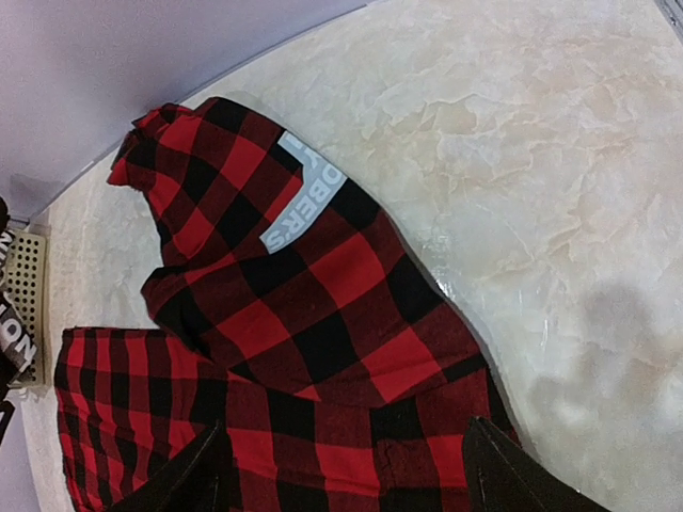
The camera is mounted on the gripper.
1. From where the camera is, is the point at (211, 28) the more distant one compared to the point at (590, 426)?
yes
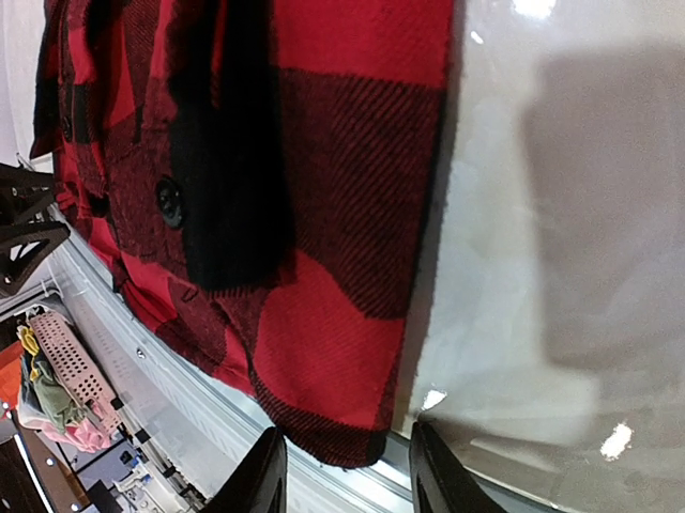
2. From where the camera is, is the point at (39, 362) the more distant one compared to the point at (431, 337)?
yes
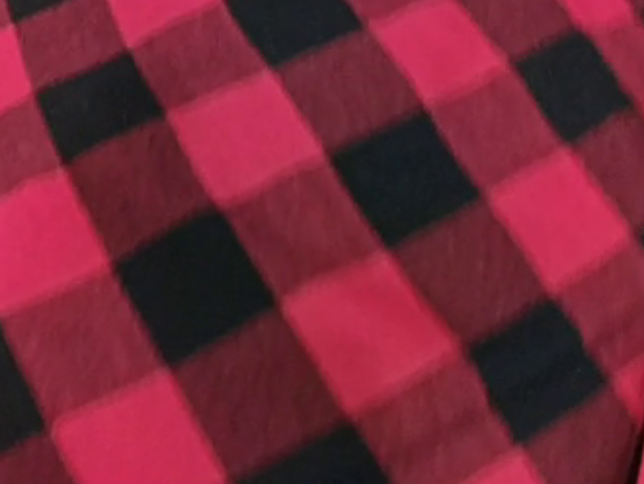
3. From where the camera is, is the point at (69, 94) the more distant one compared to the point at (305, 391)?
yes
